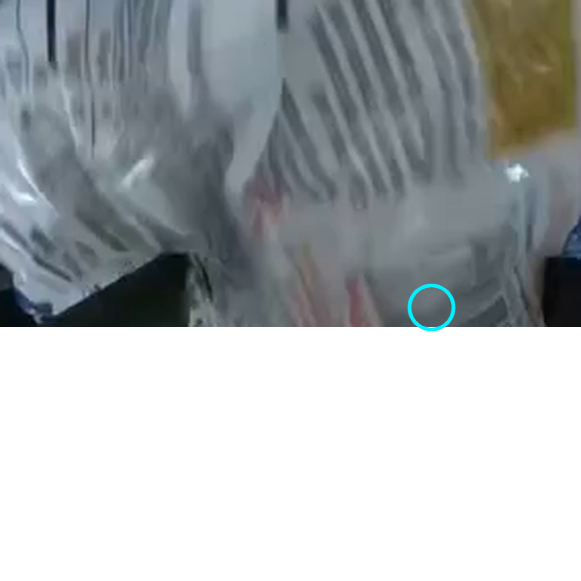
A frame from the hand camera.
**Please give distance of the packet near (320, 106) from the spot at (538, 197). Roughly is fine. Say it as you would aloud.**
Four centimetres

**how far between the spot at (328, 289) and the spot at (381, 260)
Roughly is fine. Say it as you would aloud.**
One centimetre

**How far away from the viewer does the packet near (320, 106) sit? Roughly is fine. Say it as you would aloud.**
Nine centimetres

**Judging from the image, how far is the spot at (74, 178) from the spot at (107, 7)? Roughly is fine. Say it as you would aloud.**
Three centimetres

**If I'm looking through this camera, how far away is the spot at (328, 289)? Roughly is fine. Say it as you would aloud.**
Ten centimetres

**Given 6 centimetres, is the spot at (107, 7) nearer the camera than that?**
Nope

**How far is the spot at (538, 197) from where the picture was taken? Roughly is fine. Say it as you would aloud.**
Ten centimetres

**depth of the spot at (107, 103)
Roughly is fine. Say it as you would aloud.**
Ten centimetres

